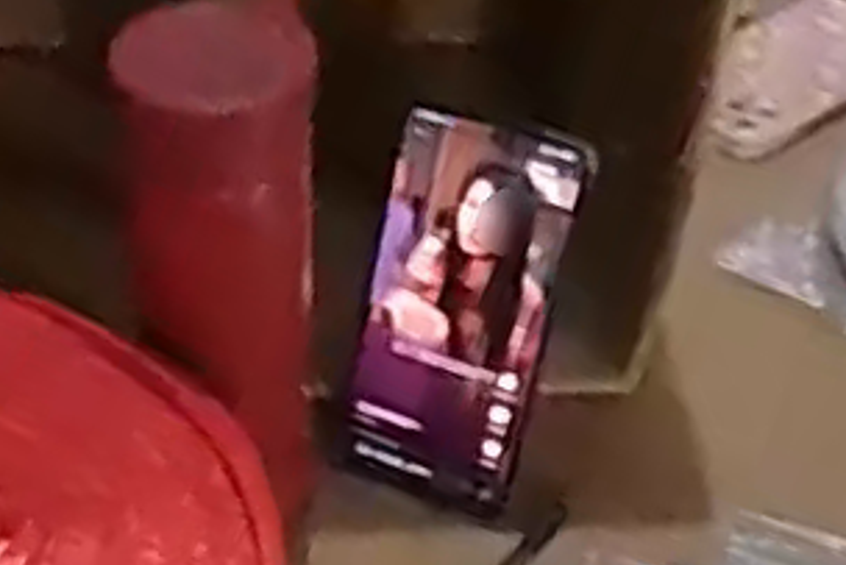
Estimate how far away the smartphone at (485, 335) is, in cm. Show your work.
Opposite edges: (504, 127), (408, 489)
Real size parallel to the image plane ≈ 14.8 cm
Size in pixels = √((504 − 408)² + (489 − 127)²) = 375 px
Focal length ≈ 1590 px
Distance = focal length × real size ÷ size in pixels = 1590 × 14.8 ÷ 375 = 62.8 cm
